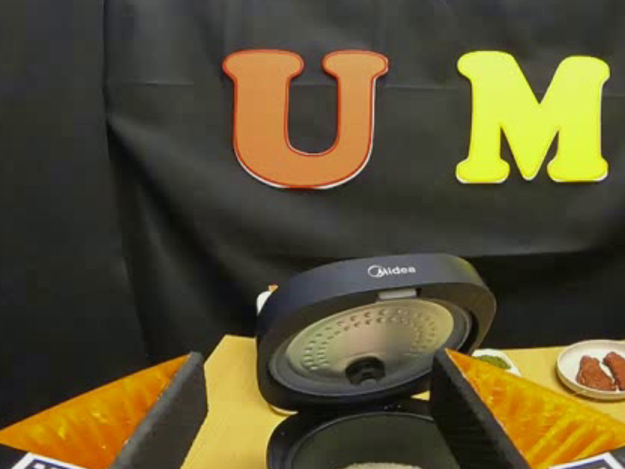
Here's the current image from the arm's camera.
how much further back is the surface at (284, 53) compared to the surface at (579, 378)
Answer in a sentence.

The additional distance from the camera to the surface at (284, 53), beyond the surface at (579, 378), is 14.8cm.

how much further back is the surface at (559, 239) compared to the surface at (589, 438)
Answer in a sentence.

The additional distance from the camera to the surface at (559, 239), beyond the surface at (589, 438), is 80.0cm.

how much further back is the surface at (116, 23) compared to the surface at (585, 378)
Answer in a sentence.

The additional distance from the camera to the surface at (116, 23), beyond the surface at (585, 378), is 11.5cm.

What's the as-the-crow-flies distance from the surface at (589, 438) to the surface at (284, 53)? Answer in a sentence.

The segment joining the surface at (589, 438) and the surface at (284, 53) has a length of 86.8cm.

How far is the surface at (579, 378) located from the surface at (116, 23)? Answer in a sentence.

The vector from the surface at (579, 378) to the surface at (116, 23) has a length of 111.2cm.

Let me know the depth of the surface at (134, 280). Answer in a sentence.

The surface at (134, 280) has a depth from the camera of 96.9cm.

